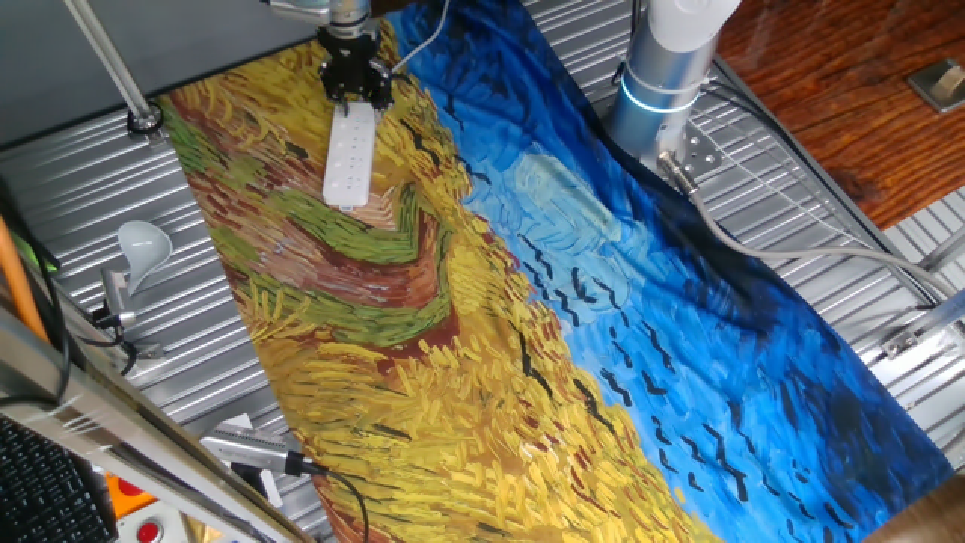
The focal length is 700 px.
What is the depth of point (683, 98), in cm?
106.3
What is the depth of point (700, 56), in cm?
98.8
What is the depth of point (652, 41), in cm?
98.5
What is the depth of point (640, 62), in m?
1.032
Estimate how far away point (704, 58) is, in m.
0.998
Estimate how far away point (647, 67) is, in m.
1.024
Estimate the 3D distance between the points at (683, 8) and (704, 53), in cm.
10.1
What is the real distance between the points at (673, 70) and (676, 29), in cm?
7.5
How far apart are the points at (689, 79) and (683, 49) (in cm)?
6.6
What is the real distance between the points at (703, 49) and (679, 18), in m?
0.073
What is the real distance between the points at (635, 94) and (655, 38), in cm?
11.7
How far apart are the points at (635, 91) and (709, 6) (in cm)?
20.0
